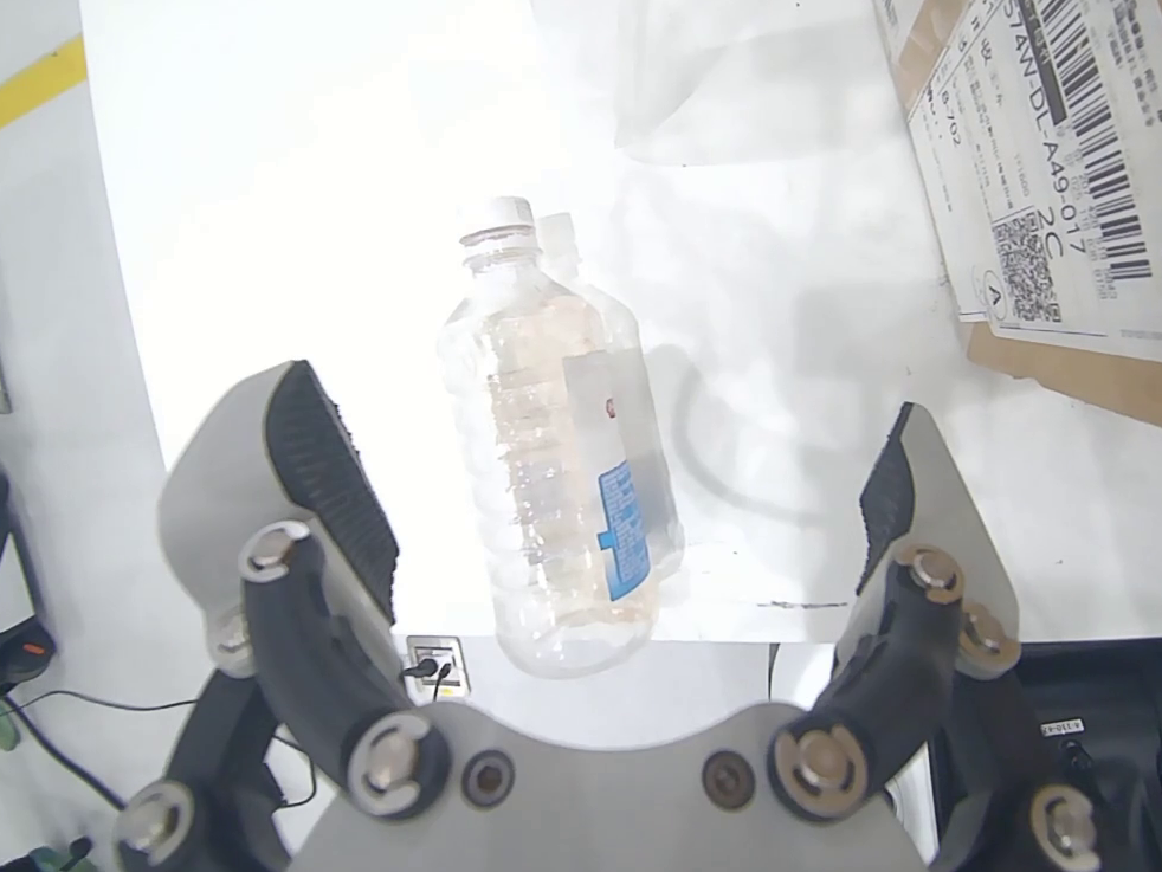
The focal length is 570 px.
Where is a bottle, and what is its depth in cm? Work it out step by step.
Location: (527, 373)
Opposite edges: (464, 452), (617, 420)
Apparent span = √((617 − 464)² + (452 − 420)²) = 156 px
Real span ≈ 5.3 cm
Depth = focal length × real span ÷ apparent span = 570 × 5.3 ÷ 156 = 19.4 cm
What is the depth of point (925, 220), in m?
0.218
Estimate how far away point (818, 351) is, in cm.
23.3
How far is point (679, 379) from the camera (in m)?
0.249
